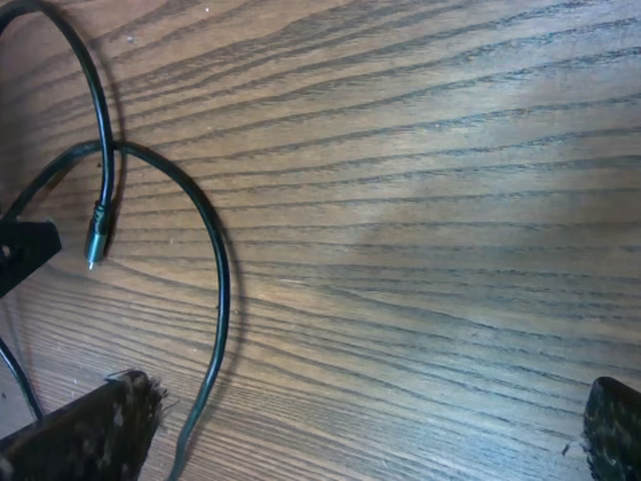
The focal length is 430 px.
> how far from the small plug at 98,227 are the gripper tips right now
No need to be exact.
The small plug at 98,227 is 19 centimetres away.
